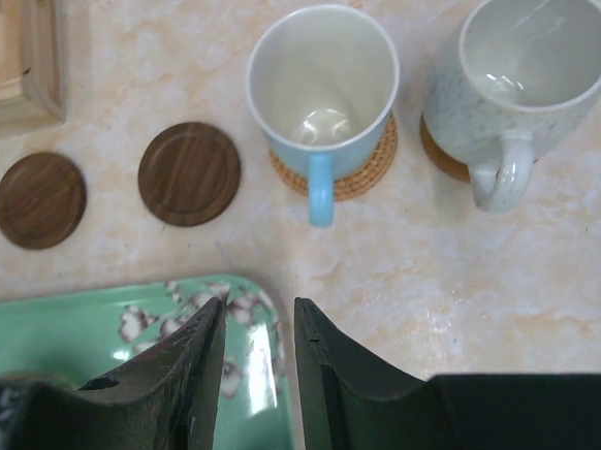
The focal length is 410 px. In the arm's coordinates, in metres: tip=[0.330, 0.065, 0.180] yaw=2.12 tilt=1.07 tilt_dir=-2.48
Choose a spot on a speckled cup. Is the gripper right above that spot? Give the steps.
Speckled cup: at (514, 79)
Where the gripper would land: (306, 317)
Gap right in the picture ≈ 0.159 m
Gap up in the picture ≈ 0.172 m
Picture right, in the arm's axes = (cos(yaw), sin(yaw)) = (cos(2.12), sin(2.12)) = (-0.522, 0.853)
Picture up, in the arm's axes = (-sin(yaw), cos(yaw)) = (-0.853, -0.522)
Move = gap right * picture right + gap up * picture up = 0.159 * (-0.522, 0.853) + 0.172 * (-0.853, -0.522) = (-0.230, 0.046) m
Goal = tip + move = (0.330, 0.065) + (-0.230, 0.046) = (0.100, 0.111) m
Distance to move = sqrt((-0.230)^2 + 0.046^2) = 0.235 m
Lined up (within 0.02 m)? 0.235 >= 0.02, so no
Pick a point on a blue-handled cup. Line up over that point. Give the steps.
Blue-handled cup: at (322, 79)
Where the gripper would land: (306, 317)
Gap right in the picture ≈ 0.020 m
Gap up in the picture ≈ 0.166 m
Picture right, in the arm's axes = (cos(yaw), sin(yaw)) = (cos(2.12), sin(2.12)) = (-0.522, 0.853)
Picture up, in the arm's axes = (-sin(yaw), cos(yaw)) = (-0.853, -0.522)
Move = gap right * picture right + gap up * picture up = 0.020 * (-0.522, 0.853) + 0.166 * (-0.853, -0.522) = (-0.152, -0.070) m
Goal = tip + move = (0.330, 0.065) + (-0.152, -0.070) = (0.178, -0.005) m
Distance to move = sqrt((-0.152)^2 + (-0.070)^2) = 0.167 m
Lined up before the move (within 0.02 m)? 0.167 >= 0.02, so no
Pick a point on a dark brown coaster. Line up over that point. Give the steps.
Dark brown coaster: at (189, 174)
Where the gripper would land: (306, 317)
Gap right in the picture ≈ -0.093 m
Gap up in the picture ≈ 0.116 m
Picture right, in the arm's axes = (cos(yaw), sin(yaw)) = (cos(2.12), sin(2.12)) = (-0.522, 0.853)
Picture up, in the arm's axes = (-sin(yaw), cos(yaw)) = (-0.853, -0.522)
Move = gap right * picture right + gap up * picture up = -0.093 * (-0.522, 0.853) + 0.116 * (-0.853, -0.522) = (-0.050, -0.140) m
Goal = tip + move = (0.330, 0.065) + (-0.050, -0.140) = (0.280, -0.075) m
Distance to move = sqrt((-0.050)^2 + (-0.140)^2) = 0.149 m
Lined up before the move (within 0.02 m)? 0.149 >= 0.02, so no
